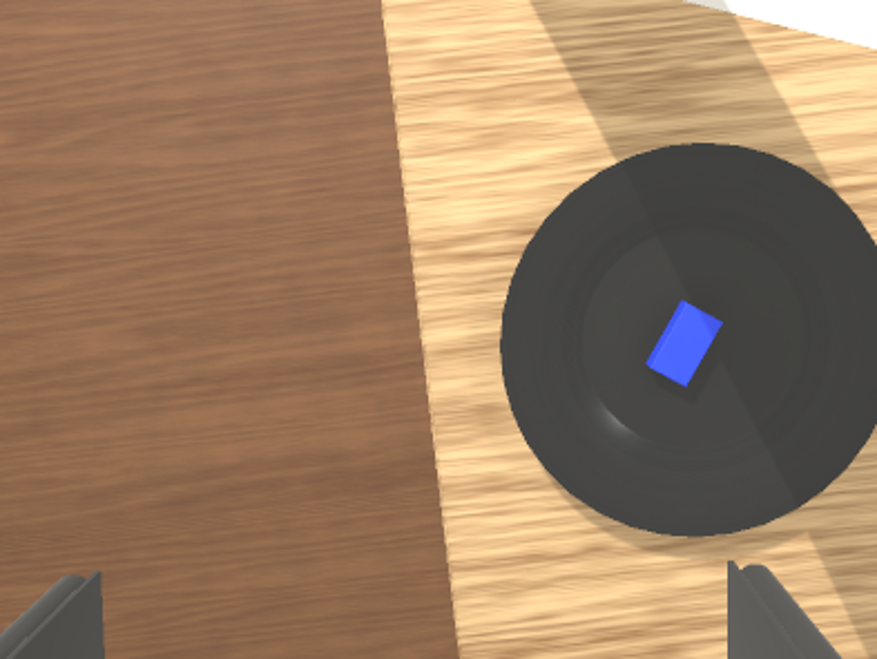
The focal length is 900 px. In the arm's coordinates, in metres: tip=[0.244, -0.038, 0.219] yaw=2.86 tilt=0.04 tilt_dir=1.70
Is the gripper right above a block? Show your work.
Block: at (683, 342)
Where the gripper would land: (442, 317)
Gap right in the picture ≈ 0.119 m
Gap up in the picture ≈ -0.012 m
Picture right, in the arm's axes = (cos(yaw), sin(yaw)) = (cos(2.86), sin(2.86)) = (-0.961, 0.278)
Picture up, in the arm's axes = (-sin(yaw), cos(yaw)) = (-0.278, -0.961)
Move = gap right · picture right + gap up · picture up = 0.119 · (-0.961, 0.278) + (-0.012) · (-0.278, -0.961) = (-0.111, 0.045) m
Goal = tip + move = (0.244, -0.038) + (-0.111, 0.045) = (0.133, 0.007) m
Distance to move = √((-0.111)² + 0.045²) = 0.120 m
Lined up (within 0.02 m)? 0.120 ≥ 0.02, so no
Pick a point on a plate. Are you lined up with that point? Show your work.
Plate: at (759, 369)
Where the gripper would land: (442, 317)
Gap right in the picture ≈ 0.161 m
Gap up in the picture ≈ -0.030 m
Picture right, in the arm's axes = (cos(yaw), sin(yaw)) = (cos(2.86), sin(2.86)) = (-0.961, 0.278)
Picture up, in the arm's axes = (-sin(yaw), cos(yaw)) = (-0.278, -0.961)
Move = gap right · picture right + gap up · picture up = 0.161 · (-0.961, 0.278) + (-0.030) · (-0.278, -0.961) = (-0.146, 0.074) m
Goal = tip + move = (0.244, -0.038) + (-0.146, 0.074) = (0.098, 0.036) m
Distance to move = √((-0.146)² + 0.074²) = 0.164 m
Lined up (within 0.02 m)? 0.164 ≥ 0.02, so no
